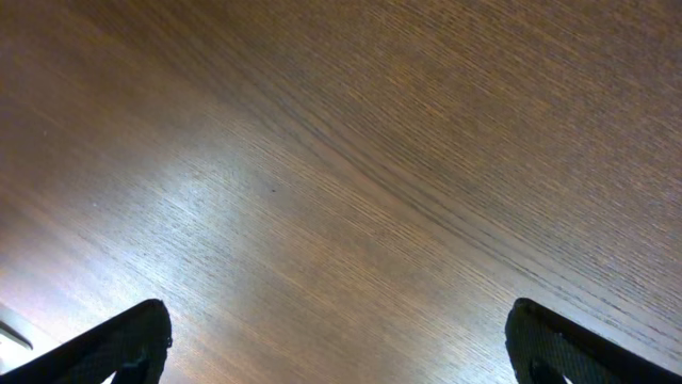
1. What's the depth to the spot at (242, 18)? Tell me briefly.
The scene depth at the spot at (242, 18) is 8.5 inches.
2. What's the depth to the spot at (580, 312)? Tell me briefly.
The scene depth at the spot at (580, 312) is 8.5 inches.
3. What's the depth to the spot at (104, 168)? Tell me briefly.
The scene depth at the spot at (104, 168) is 11.6 inches.
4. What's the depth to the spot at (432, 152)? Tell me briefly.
The scene depth at the spot at (432, 152) is 8.3 inches.
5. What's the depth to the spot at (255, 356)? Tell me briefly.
The scene depth at the spot at (255, 356) is 12.6 inches.
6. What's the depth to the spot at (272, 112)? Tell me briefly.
The scene depth at the spot at (272, 112) is 9.1 inches.
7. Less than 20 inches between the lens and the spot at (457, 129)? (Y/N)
Y
